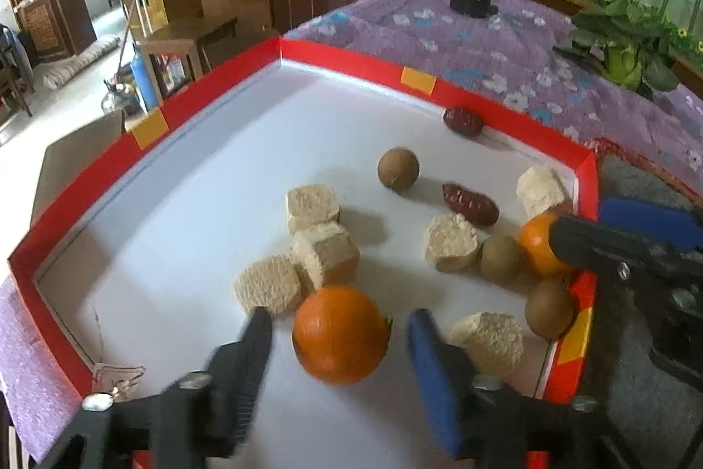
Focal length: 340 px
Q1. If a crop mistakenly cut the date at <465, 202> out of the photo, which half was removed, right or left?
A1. right

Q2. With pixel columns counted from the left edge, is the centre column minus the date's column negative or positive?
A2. negative

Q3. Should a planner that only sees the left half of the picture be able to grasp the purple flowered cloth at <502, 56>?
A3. no

